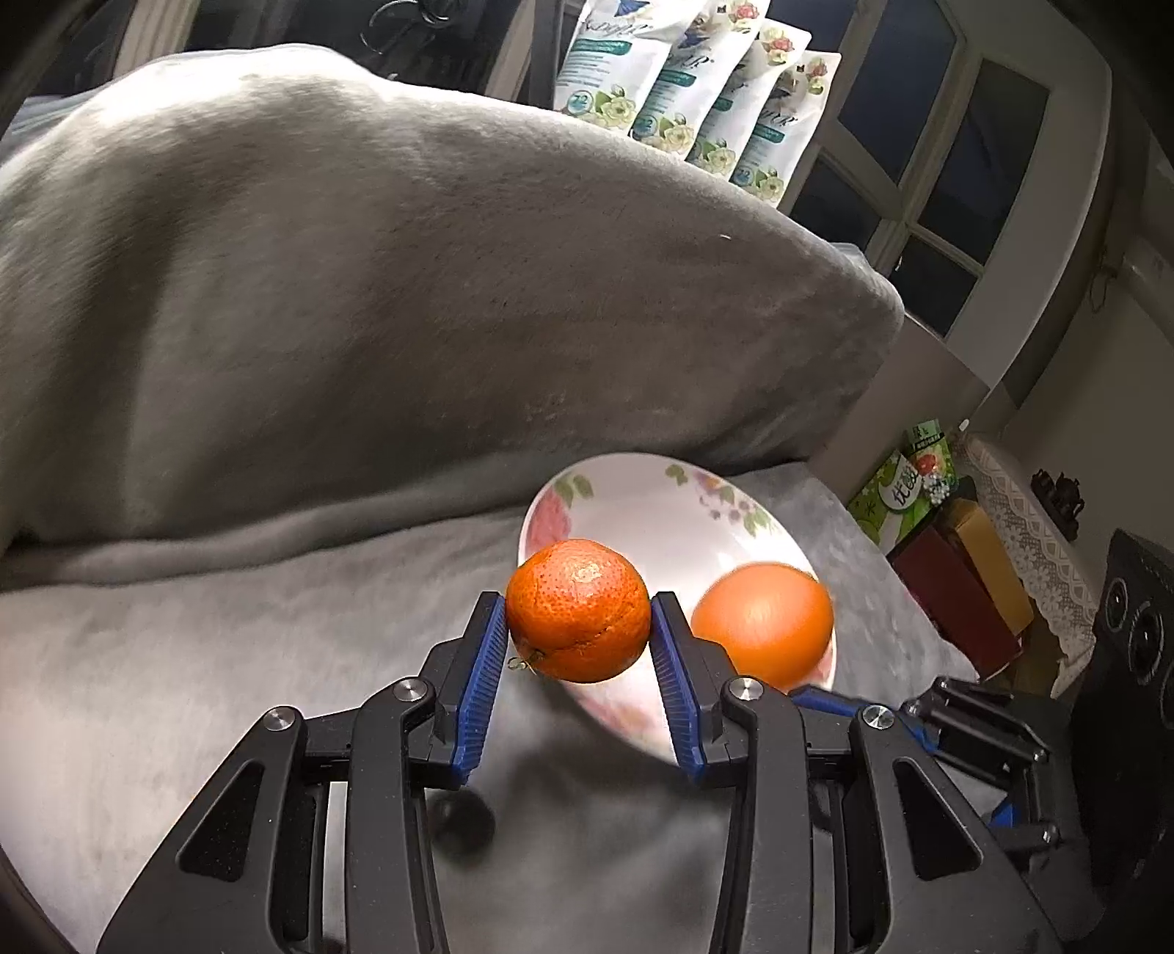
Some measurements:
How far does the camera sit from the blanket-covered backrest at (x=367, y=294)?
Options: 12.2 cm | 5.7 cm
12.2 cm

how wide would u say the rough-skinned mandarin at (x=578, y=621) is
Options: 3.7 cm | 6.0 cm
3.7 cm

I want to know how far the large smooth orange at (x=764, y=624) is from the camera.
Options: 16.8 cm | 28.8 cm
16.8 cm

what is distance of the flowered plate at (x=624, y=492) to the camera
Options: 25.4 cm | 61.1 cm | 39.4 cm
25.4 cm

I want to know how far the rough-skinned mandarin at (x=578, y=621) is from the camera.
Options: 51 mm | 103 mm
103 mm

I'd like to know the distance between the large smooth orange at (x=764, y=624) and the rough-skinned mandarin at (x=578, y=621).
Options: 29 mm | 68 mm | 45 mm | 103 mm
103 mm

